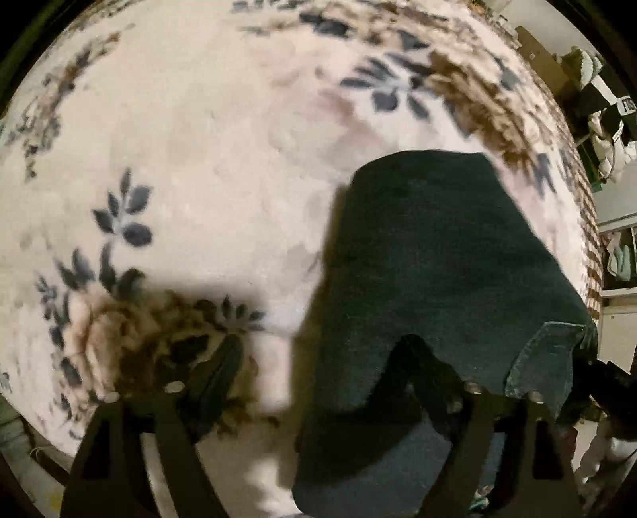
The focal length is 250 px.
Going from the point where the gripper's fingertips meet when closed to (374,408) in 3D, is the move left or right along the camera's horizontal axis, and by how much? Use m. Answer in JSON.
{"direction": "right", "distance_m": 0.028}

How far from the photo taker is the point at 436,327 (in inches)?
4.29

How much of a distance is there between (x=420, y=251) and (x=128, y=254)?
15.2cm

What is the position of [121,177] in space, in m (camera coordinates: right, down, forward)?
(-0.109, -0.052, 0.096)

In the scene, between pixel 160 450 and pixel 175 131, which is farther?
pixel 175 131

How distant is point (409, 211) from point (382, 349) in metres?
0.070

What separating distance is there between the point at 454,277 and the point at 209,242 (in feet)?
0.413

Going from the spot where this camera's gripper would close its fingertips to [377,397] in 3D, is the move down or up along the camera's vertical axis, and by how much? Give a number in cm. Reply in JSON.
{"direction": "down", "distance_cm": 2.5}

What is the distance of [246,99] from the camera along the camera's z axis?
0.366ft

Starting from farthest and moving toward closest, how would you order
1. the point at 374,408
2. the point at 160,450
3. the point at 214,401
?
the point at 374,408, the point at 214,401, the point at 160,450

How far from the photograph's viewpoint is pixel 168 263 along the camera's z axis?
107 millimetres

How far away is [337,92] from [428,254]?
0.114m

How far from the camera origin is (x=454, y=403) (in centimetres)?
6.2

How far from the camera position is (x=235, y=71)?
110 millimetres

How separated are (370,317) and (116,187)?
15.2 cm

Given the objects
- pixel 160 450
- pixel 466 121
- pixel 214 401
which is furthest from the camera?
pixel 466 121

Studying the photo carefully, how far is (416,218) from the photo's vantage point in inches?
4.61

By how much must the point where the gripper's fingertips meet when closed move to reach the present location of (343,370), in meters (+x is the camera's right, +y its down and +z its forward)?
(0.013, 0.011, -0.025)

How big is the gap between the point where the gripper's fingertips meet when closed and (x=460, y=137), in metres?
0.182

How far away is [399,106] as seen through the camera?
0.137 meters

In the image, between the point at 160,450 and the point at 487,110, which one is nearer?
the point at 160,450

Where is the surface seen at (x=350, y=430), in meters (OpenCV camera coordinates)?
(0.016, 0.077, 0.099)

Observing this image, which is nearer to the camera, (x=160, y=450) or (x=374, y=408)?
(x=160, y=450)

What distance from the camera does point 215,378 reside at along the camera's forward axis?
0.075 metres

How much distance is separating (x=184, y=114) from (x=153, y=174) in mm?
40

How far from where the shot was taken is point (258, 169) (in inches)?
4.51

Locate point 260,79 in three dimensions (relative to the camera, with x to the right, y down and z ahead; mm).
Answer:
(-35, -118, 113)
